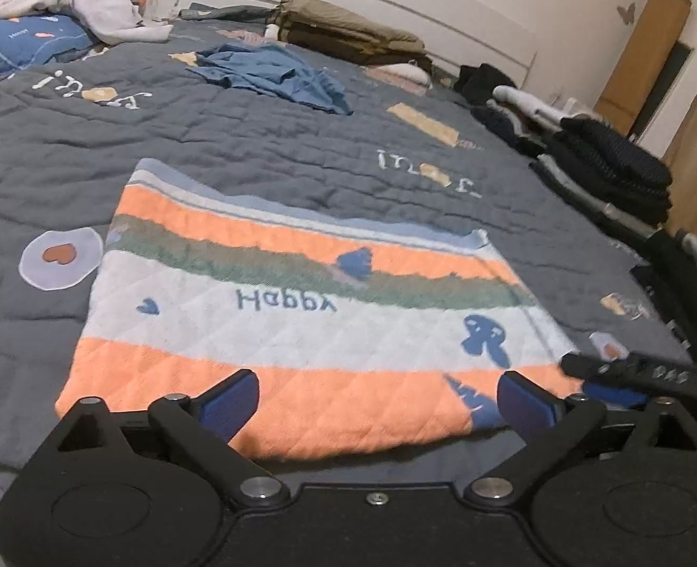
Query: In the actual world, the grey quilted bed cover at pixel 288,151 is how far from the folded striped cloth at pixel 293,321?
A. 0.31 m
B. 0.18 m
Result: A
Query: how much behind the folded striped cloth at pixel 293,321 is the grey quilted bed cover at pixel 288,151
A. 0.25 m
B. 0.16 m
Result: A
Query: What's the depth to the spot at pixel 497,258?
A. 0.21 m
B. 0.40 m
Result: B
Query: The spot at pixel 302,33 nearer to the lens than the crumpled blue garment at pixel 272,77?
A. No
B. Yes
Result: A
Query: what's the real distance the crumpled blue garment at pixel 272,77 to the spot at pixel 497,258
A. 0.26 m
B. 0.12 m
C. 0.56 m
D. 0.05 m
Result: C
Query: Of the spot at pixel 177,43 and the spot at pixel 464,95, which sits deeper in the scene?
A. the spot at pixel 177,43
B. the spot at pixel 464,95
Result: B
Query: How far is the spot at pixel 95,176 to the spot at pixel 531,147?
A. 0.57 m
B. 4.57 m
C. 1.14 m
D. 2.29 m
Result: C
